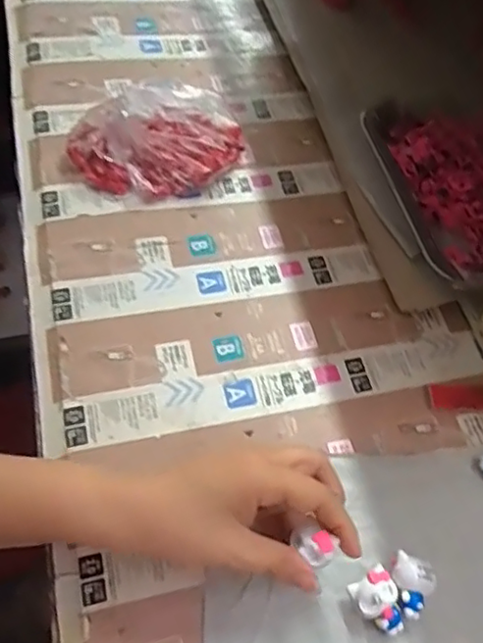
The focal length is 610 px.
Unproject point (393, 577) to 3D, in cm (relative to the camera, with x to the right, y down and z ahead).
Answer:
(8.6, 14.6, 32.8)

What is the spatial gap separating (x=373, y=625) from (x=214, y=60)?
52.7 cm

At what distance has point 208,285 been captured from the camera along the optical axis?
18.09 inches

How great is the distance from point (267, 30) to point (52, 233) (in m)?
0.336

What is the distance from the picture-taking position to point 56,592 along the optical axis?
337mm

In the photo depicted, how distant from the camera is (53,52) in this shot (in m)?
0.603

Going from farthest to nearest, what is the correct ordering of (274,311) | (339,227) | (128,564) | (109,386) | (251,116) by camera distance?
(251,116)
(339,227)
(274,311)
(109,386)
(128,564)

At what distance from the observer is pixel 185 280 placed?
46.1 centimetres

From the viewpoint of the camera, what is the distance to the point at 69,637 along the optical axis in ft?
1.062

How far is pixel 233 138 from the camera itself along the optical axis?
1.719 ft

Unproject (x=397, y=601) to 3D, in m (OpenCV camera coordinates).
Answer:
(0.087, 0.156, 0.321)

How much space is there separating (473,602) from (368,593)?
0.070 metres

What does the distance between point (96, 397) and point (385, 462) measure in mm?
192

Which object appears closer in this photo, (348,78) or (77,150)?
(77,150)

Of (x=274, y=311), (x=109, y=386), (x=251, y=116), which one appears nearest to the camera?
(x=109, y=386)

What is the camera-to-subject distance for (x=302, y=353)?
1.415ft

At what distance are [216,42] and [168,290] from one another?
31.2 cm

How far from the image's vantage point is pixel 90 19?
643mm

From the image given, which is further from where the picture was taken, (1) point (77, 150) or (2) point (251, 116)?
(2) point (251, 116)

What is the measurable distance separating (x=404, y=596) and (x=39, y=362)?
27.5cm

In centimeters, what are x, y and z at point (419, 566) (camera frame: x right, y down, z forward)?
(10.1, 13.9, 32.7)

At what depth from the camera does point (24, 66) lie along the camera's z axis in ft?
1.921
